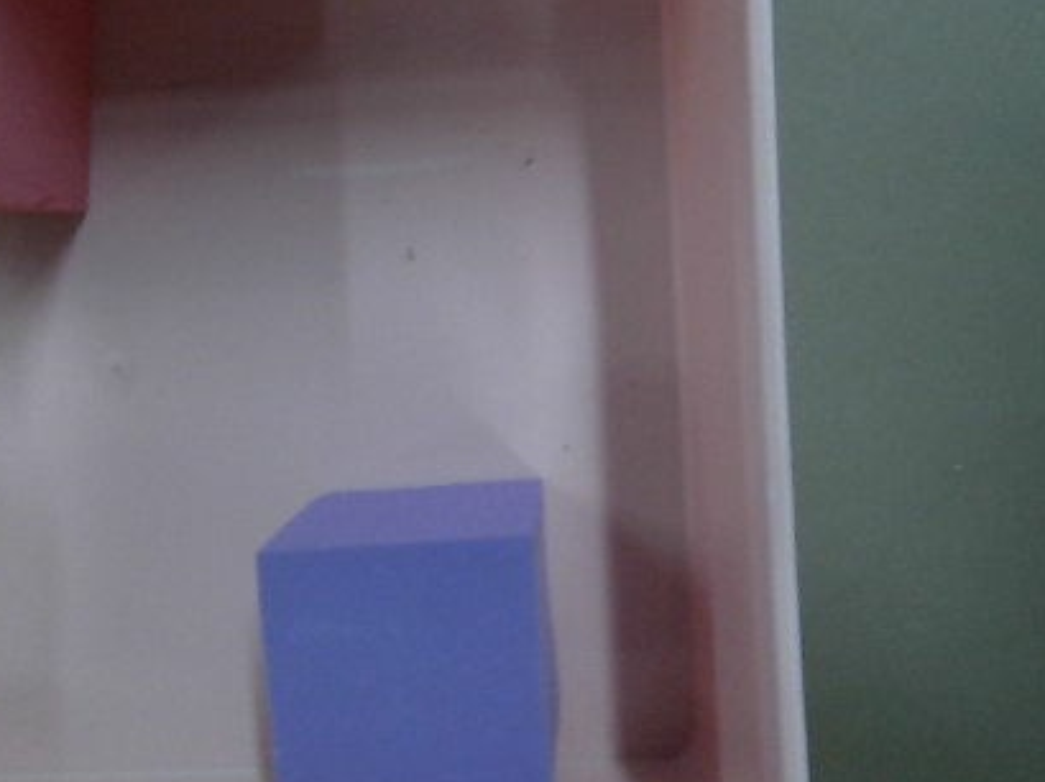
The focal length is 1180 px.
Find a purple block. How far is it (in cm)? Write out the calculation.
Location: (407, 652)
Edges: (264, 666), (552, 646)
Span in the image = √((552 − 264)² + (666 − 646)²) = 289 px
Actual span ≈ 6.3 cm
Distance = focal length × actual span / span in the image = 1180 × 6.3 / 289 = 25.7 cm
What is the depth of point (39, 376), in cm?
32.2
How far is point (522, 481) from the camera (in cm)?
31.2
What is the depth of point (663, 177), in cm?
31.2
